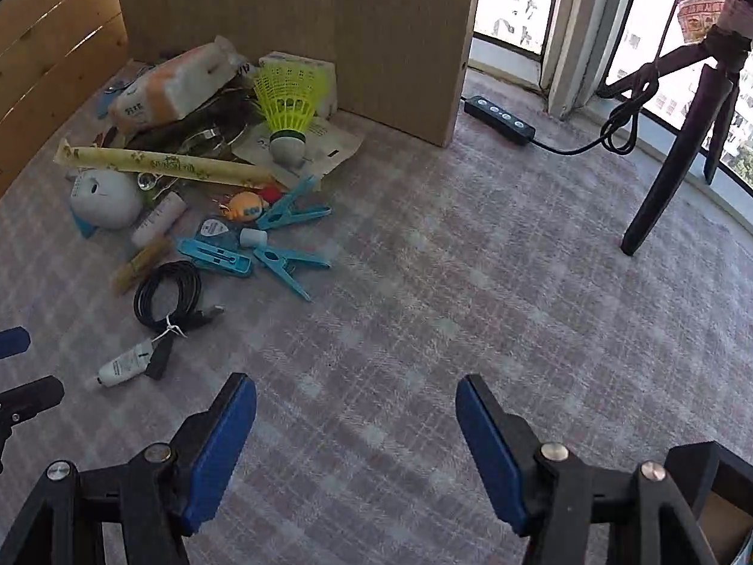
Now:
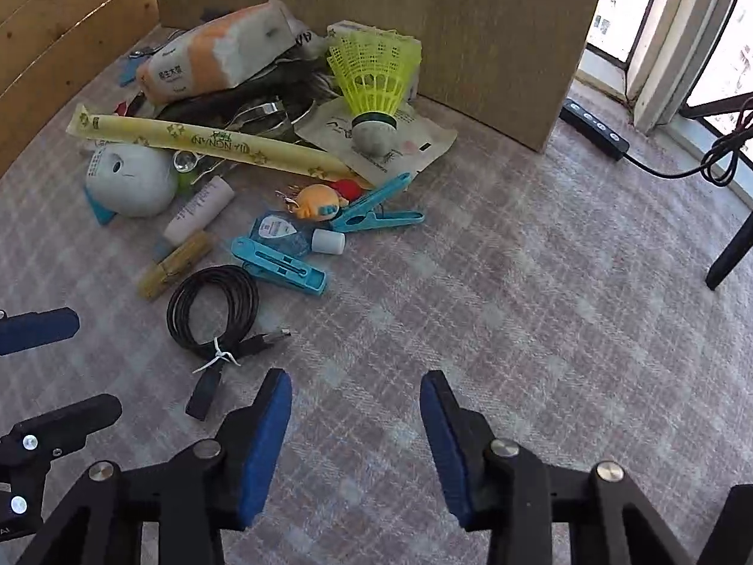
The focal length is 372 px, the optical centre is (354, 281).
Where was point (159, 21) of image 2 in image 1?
[131, 57]
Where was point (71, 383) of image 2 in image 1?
[61, 363]
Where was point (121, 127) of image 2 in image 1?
[97, 156]
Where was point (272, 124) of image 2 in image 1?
[212, 146]
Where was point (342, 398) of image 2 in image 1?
[262, 358]
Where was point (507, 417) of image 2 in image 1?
[401, 372]
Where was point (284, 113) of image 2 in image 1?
[221, 136]
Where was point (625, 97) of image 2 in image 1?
[540, 87]
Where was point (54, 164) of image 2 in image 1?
[45, 188]
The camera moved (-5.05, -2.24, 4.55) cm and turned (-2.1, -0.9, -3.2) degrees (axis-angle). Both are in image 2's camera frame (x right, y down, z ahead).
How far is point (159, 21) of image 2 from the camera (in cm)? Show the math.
In image 1: (131, 57)
Lens distortion: too large to triangulate
Estimated depth ≈ 40.3 cm
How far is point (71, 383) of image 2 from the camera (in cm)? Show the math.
In image 1: (61, 363)
Lens distortion: too large to triangulate
Estimated depth ≈ 19.9 cm
